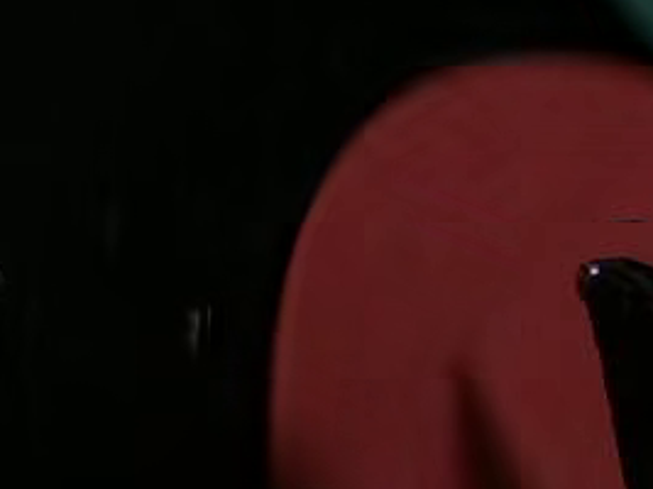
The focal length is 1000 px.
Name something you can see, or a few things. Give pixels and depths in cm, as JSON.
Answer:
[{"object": "pink plate", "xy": [502, 404], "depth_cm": 15.1}]

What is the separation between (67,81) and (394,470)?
0.288 feet

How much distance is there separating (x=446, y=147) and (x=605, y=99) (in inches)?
2.08

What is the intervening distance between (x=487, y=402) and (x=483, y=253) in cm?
2.8

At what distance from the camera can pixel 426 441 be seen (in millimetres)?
138

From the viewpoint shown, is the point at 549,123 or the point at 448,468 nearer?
the point at 448,468

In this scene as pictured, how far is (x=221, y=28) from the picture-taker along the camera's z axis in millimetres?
201

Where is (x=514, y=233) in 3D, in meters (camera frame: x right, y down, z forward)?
(0.032, -0.002, 0.176)

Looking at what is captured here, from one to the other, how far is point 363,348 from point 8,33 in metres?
0.086

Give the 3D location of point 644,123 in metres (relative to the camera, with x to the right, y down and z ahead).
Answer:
(0.067, -0.026, 0.216)

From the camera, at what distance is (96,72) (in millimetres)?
174

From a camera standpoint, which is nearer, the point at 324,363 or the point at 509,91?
the point at 324,363

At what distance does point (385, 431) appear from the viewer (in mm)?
134

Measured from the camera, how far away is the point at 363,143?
0.535ft

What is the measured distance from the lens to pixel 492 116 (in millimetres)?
190

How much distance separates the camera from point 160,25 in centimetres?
19.3

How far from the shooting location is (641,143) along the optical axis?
0.701ft

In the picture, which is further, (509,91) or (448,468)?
(509,91)
